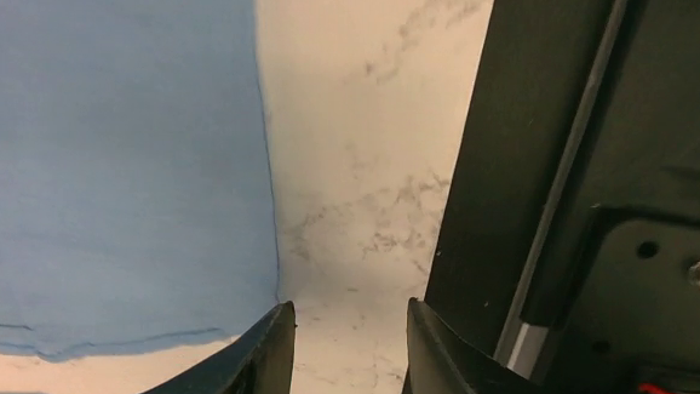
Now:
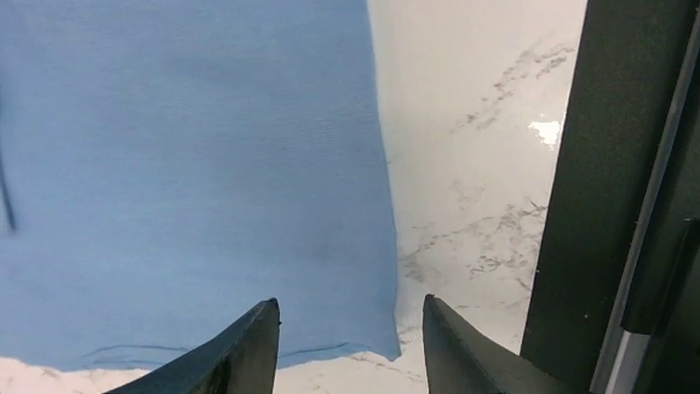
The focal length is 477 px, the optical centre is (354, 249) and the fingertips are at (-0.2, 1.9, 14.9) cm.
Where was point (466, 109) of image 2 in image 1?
[365, 56]
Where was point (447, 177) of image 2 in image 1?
[340, 138]
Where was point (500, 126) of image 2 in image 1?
[402, 82]
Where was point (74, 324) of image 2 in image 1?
out of view
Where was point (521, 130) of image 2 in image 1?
[426, 88]
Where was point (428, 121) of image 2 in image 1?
[319, 68]
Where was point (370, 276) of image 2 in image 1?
[249, 250]
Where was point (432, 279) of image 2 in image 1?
[320, 257]
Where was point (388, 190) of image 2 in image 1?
[270, 149]
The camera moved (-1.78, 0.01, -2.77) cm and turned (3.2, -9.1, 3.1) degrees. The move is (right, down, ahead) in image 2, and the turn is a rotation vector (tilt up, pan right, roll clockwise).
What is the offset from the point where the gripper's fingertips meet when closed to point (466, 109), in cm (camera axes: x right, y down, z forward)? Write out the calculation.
Same point in image 1: (365, 56)
Lens distortion: small
Without the rotation = (365, 56) rotated by (-3.2, 9.1, -3.1) degrees = (431, 81)
Shift in x = 431 − 466 = -35 px
Pixels from centre = 431 − 354 = 77 px
Depth = (focal length × move right − pixels from centre × move ahead) / shift = (477 × (-1.78) − 77 × (-2.77)) / (-35) = (-849.06 − (-213.29)) / (-35) = -635.77 / (-35) = 18.2 cm
Right of the camera = (x − centre x) × depth / focal length = (466 − 354) × 18.2 / 477 = 4.3 cm
Down from the camera = (y − centre y) × depth / focal length = (109 − 249) × 18.2 / 477 = -5.3 cm
Offset = (right, down, depth) − fingertips = (4.3, -5.3, 18.2) − (-0.2, 1.9, 14.9) = (4.5, -7.2, 3.3) cm
Between the fingers? no
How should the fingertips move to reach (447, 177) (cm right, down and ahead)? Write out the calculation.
Same point in image 1: (340, 138)
Lens distortion: small
Without the rotation = (340, 138) rotated by (-3.2, 9.1, -3.1) degrees = (411, 164)
Shift in x = 411 − 447 = -36 px
Pixels from centre = 411 − 354 = 57 px
Depth = (focal length × move right − pixels from centre × move ahead) / shift = (477 × (-1.78) − 57 × (-2.77)) / (-36) = (-849.06 − (-157.89)) / (-36) = -691.17 / (-36) = 19.2 cm
Right of the camera = (x − centre x) × depth / focal length = (447 − 354) × 19.2 / 477 = 3.7 cm
Down from the camera = (y − centre y) × depth / focal length = (177 − 249) × 19.2 / 477 = -2.9 cm
Offset = (right, down, depth) − fingertips = (3.7, -2.9, 19.2) − (-0.2, 1.9, 14.9) = (3.9, -4.8, 4.3) cm
Between the fingers? no
